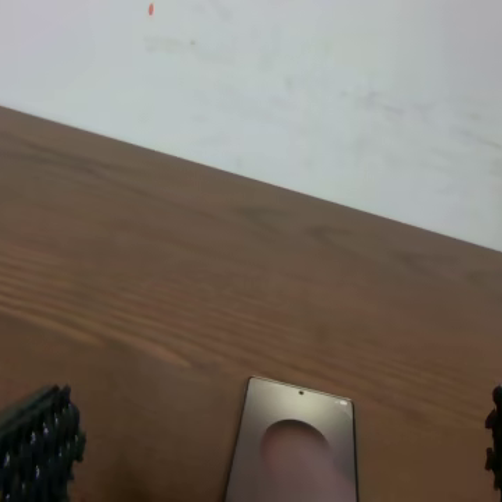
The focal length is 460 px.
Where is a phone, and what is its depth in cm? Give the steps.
Pixel: (293, 466)
Edge pixels: (237, 439), (354, 439)
Apparent span = 354 - 237 = 117 px
Actual span ≈ 7.6 cm
Distance from the camera = focal length × actual span / apparent span = 460 × 7.6 / 117 = 29.9 cm
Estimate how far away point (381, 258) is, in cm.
52.7
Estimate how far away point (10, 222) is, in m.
0.39
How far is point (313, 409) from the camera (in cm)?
30.3
